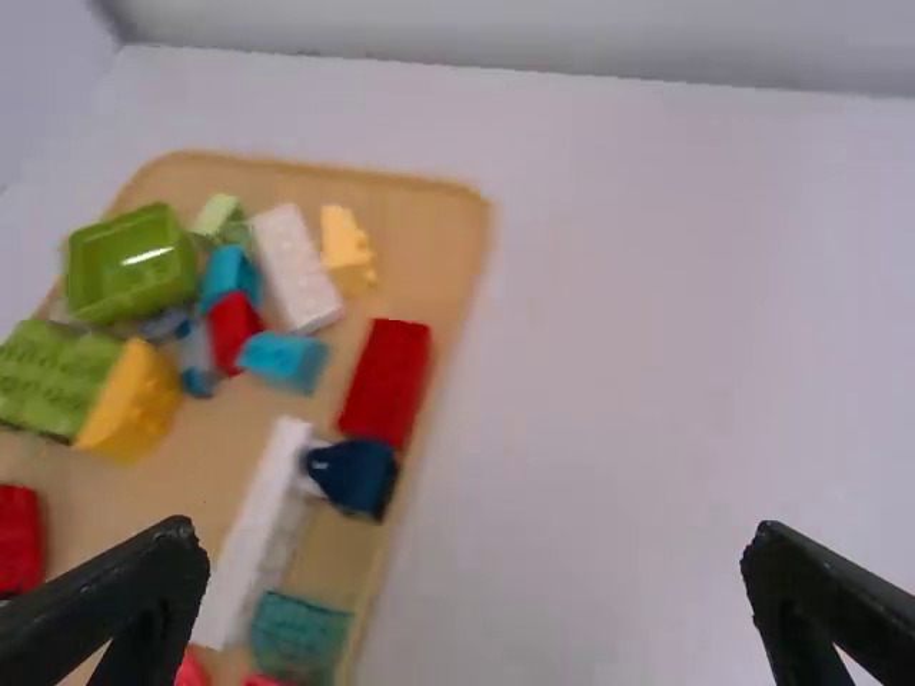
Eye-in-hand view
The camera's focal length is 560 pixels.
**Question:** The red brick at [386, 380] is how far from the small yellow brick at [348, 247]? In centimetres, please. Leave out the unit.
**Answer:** 8.5

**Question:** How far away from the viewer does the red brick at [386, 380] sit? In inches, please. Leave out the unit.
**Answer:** 10.9

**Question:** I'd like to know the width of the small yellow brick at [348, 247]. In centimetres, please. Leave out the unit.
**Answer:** 2.8

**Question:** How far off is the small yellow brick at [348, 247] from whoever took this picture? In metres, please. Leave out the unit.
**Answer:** 0.313

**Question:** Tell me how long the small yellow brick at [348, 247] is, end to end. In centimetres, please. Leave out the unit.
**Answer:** 4.9

